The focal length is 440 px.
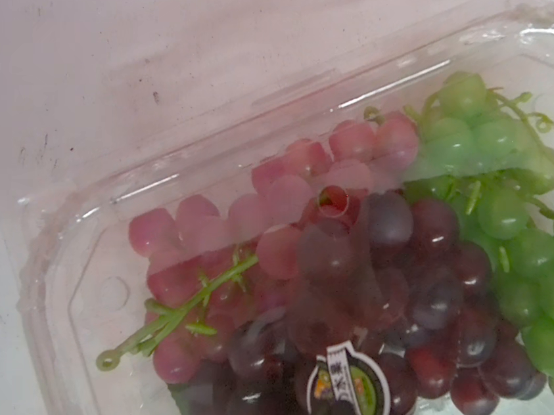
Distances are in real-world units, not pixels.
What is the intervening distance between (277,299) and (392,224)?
0.048 m

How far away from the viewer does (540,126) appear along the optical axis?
0.541 feet

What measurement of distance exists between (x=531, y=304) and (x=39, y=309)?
21.7 centimetres

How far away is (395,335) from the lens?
14.8 cm

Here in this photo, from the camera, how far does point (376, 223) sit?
14.5 centimetres

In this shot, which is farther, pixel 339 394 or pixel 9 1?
pixel 9 1

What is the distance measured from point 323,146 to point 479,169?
0.202 ft

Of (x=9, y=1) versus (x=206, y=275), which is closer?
(x=206, y=275)

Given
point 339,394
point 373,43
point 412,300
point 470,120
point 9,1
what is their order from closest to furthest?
point 339,394, point 412,300, point 470,120, point 373,43, point 9,1

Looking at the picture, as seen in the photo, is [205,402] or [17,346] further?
[17,346]

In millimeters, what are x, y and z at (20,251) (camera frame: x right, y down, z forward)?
(-121, 18, 230)

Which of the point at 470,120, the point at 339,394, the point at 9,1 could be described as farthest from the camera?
the point at 9,1

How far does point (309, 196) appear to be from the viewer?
6.40 inches

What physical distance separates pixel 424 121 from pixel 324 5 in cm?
8.2

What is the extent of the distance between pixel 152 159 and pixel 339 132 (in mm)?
98

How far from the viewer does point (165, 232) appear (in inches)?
7.03

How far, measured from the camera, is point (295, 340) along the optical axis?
0.142 m

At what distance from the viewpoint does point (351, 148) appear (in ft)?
0.549

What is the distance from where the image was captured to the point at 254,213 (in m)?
0.174

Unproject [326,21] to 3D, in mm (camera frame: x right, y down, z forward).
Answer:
(26, -87, 213)

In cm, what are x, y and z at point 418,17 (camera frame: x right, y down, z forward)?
(7.1, -8.9, 20.6)

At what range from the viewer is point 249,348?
16.1cm
